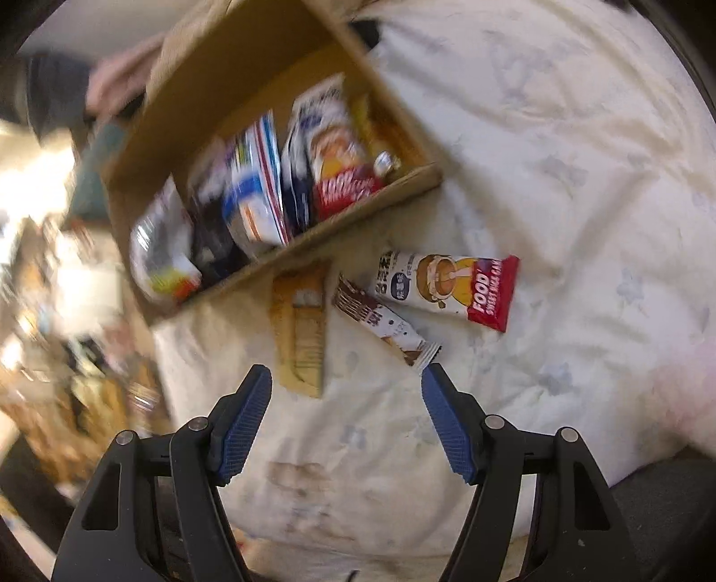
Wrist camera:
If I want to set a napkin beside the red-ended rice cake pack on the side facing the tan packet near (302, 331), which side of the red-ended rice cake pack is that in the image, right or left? Left
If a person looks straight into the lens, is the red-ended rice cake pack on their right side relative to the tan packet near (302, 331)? No
